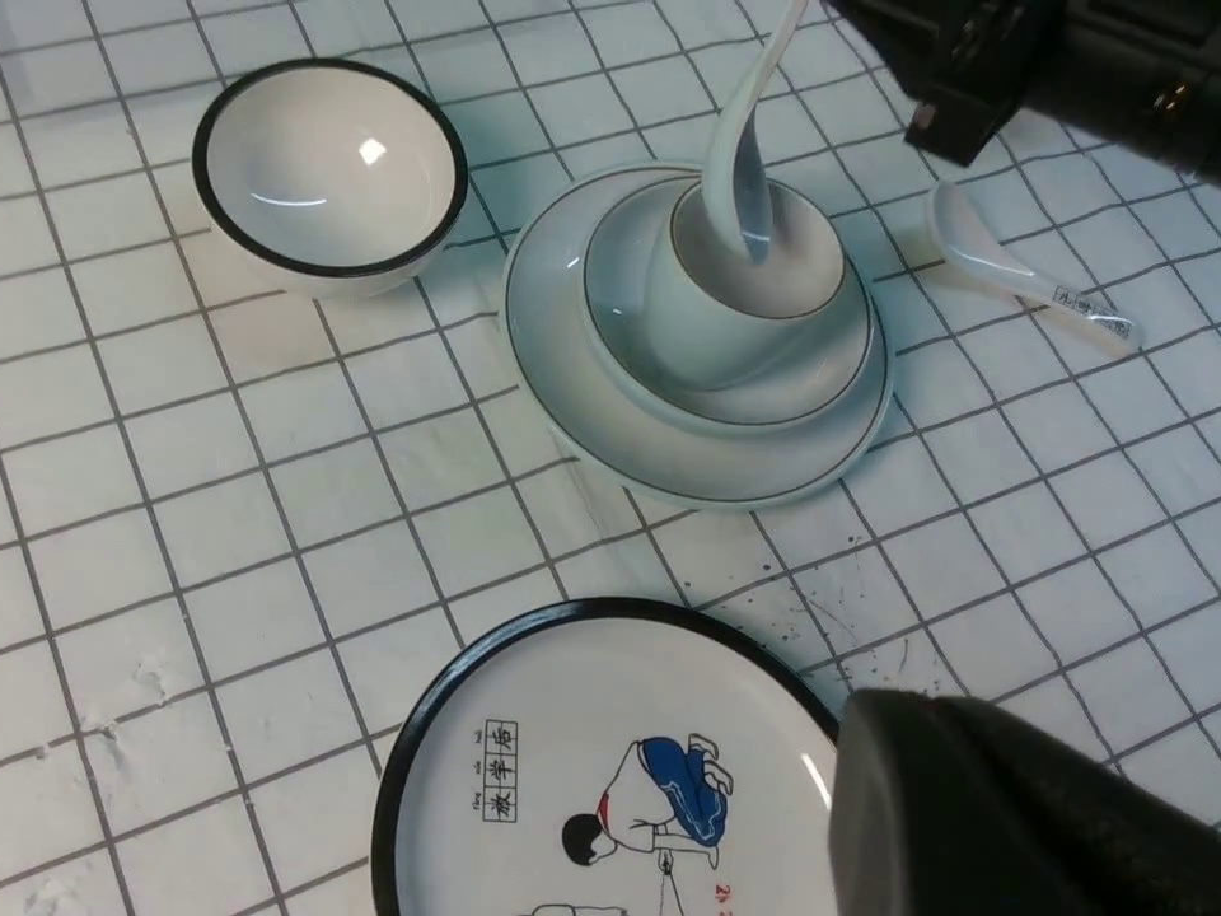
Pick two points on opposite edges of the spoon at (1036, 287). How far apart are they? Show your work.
Physical span: about 12.3 cm
Edges: (929, 206), (1117, 349)
Span in pixels = sqrt((1117 - 929)^2 + (349 - 206)^2) = 236 px
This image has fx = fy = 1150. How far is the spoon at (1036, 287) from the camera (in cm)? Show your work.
Depth = focal length * physical span / span in pixels = 1150 * 12.3 / 236 = 59.9 cm
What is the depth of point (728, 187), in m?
0.442
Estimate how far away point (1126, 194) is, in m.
0.637
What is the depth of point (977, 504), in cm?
52.8
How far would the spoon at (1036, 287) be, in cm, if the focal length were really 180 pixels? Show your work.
Depth = focal length * physical span / span in pixels = 180 * 12.3 / 236 = 9.4 cm
